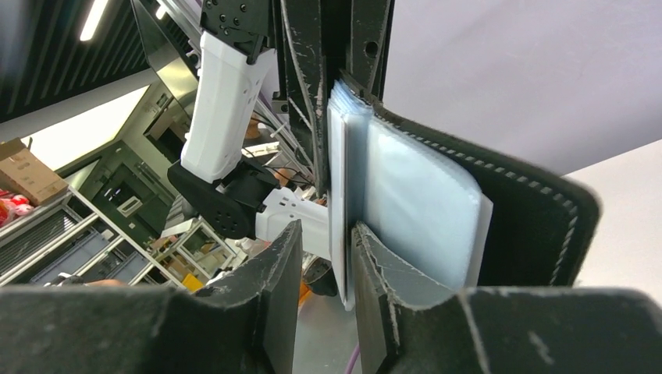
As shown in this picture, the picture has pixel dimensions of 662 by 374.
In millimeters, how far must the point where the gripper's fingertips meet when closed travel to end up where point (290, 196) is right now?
278

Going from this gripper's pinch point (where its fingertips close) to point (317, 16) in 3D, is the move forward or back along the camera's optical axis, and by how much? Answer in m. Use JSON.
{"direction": "forward", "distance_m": 0.029}

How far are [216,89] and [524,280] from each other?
0.321m

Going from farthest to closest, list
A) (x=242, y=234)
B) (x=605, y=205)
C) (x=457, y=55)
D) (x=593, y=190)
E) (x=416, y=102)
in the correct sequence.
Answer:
(x=416, y=102), (x=457, y=55), (x=593, y=190), (x=605, y=205), (x=242, y=234)

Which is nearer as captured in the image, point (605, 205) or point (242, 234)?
point (242, 234)

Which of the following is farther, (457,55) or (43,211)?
(43,211)

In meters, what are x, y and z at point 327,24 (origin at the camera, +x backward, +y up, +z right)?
(-0.193, 0.094, -0.001)

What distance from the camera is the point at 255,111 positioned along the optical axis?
0.686 m

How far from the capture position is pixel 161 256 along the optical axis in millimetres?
4194

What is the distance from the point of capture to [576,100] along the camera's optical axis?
52.8cm

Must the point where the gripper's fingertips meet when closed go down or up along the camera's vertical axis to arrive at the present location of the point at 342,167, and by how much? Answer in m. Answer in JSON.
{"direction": "up", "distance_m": 0.025}

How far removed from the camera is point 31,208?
2.830m

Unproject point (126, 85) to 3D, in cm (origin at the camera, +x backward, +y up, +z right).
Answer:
(-399.6, 123.1, -242.6)

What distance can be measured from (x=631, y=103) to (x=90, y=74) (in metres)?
4.354

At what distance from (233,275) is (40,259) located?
12.241 ft

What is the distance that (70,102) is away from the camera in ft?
11.602

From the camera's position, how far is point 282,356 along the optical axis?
3.33 inches

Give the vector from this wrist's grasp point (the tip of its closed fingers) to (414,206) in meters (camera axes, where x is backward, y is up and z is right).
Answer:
(0.044, 0.011, 0.028)

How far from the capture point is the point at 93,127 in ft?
13.062

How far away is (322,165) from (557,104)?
53.4cm

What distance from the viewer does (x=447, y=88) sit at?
0.590m

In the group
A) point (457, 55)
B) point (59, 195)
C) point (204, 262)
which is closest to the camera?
point (457, 55)

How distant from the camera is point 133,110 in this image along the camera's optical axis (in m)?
4.708

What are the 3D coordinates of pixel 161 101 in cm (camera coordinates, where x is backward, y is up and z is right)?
(-503.7, 130.1, -251.2)

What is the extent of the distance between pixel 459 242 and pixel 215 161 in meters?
0.343

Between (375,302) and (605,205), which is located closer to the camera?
(375,302)

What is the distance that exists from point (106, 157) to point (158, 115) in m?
0.930
